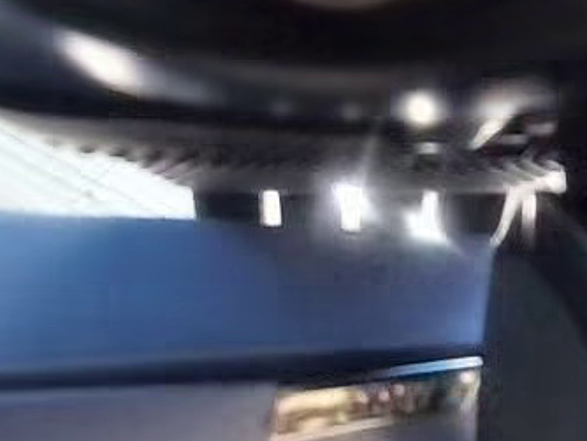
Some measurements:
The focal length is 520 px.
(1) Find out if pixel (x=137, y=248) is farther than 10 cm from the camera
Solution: No
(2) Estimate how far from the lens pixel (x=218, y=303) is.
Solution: It's about 7.5 cm away.
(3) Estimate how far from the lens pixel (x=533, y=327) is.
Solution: That's 5.7 cm.
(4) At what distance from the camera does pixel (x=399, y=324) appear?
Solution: The camera is 7.5 cm from pixel (x=399, y=324).
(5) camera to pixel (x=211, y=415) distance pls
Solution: It's 6.9 cm away.
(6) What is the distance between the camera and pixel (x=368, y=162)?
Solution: 6.7 cm, roughly.
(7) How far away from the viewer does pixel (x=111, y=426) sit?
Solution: Around 6.8 cm.
